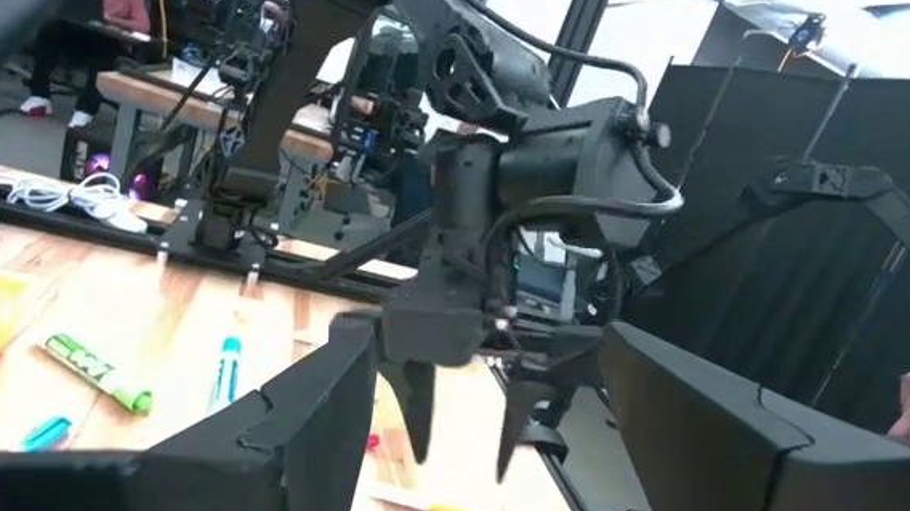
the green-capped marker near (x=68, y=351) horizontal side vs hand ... left
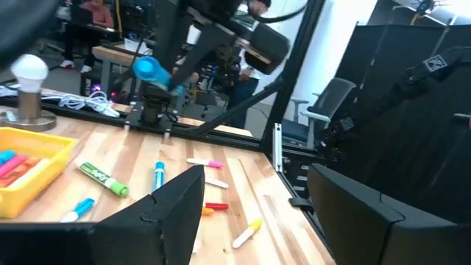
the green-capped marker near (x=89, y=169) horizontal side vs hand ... left
